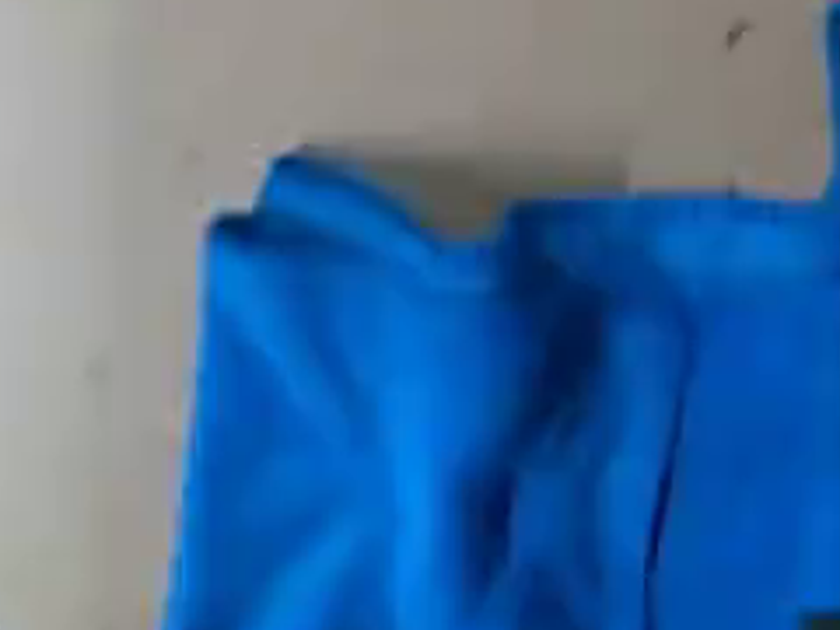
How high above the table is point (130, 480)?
Its height is 0 cm.
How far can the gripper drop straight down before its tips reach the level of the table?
The tips are 14 cm up.
